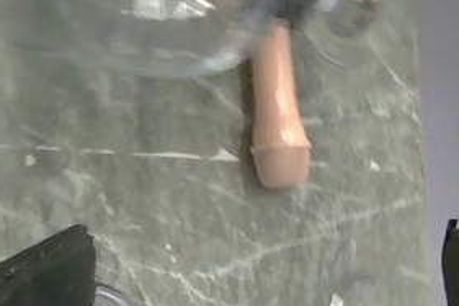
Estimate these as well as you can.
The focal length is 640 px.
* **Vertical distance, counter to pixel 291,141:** 4.8 cm
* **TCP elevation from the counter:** 30.3 cm
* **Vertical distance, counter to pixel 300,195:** 0.0 cm
